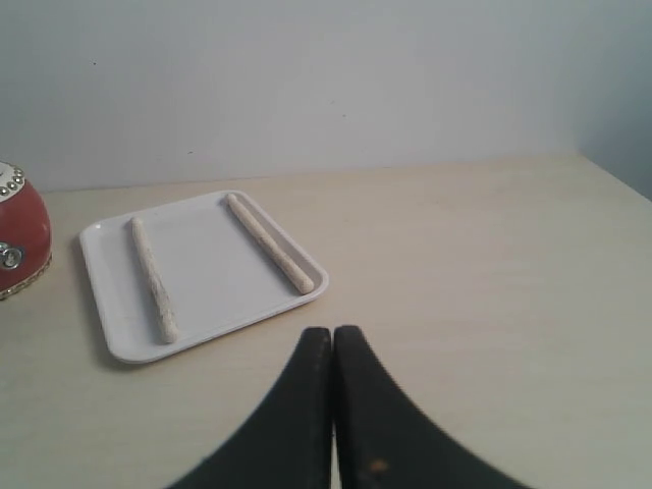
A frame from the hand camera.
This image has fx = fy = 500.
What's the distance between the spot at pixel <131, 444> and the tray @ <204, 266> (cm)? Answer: That's roughly 20.7 cm.
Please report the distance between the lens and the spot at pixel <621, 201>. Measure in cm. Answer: 62.1 cm from the camera.
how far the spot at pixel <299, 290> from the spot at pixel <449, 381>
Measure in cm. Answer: ~16.1 cm
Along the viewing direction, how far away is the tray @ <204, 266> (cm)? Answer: It's roughly 51.5 cm from the lens.
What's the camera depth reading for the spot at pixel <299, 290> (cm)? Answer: Estimated at 47.2 cm.
